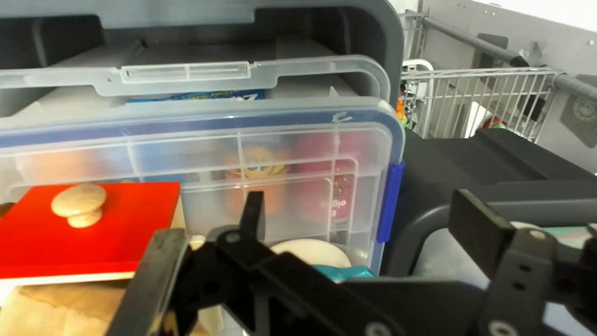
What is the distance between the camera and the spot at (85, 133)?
Depth: 26.4 cm.
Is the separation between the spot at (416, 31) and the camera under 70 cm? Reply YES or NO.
NO
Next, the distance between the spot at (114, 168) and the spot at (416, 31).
They're about 114.3 cm apart.
